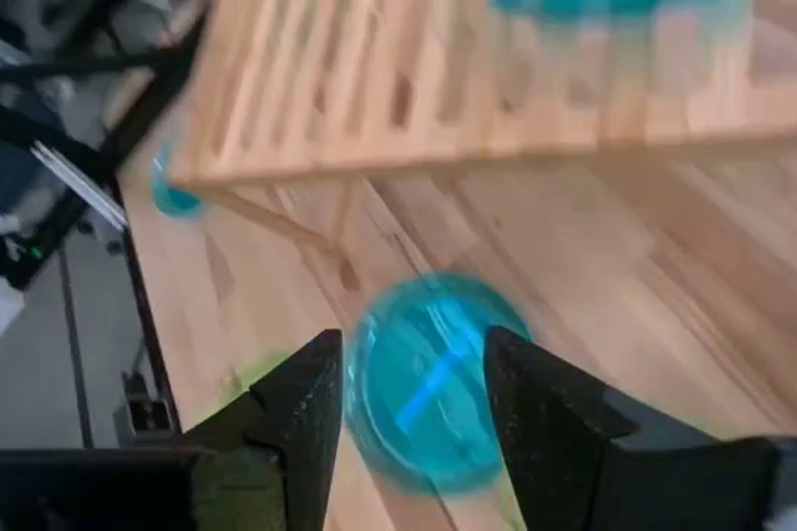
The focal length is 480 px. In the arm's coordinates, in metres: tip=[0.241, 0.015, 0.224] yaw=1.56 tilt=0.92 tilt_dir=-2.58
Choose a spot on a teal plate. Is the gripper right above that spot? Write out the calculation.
Teal plate: at (434, 387)
Spot straight below the gripper: (617, 415)
Offset right in the picture ≈ -0.120 m
Offset up in the picture ≈ 0.025 m
Picture right, in the arm's axes = (cos(yaw), sin(yaw)) = (cos(1.56), sin(1.56)) = (0.011, 1.000)
Picture up, in the arm's axes = (-sin(yaw), cos(yaw)) = (-1.000, 0.011)
Move = offset right × picture right + offset up × picture up = -0.120 × (0.011, 1.000) + 0.025 × (-1.000, 0.011) = (-0.026, -0.120) m
Goal = tip + move = (0.241, 0.015) + (-0.026, -0.120) = (0.215, -0.105) m
Distance to move = √((-0.026)² + (-0.120)²) = 0.123 m
Lined up (within 0.02 m)? 0.123 ≥ 0.02, so no
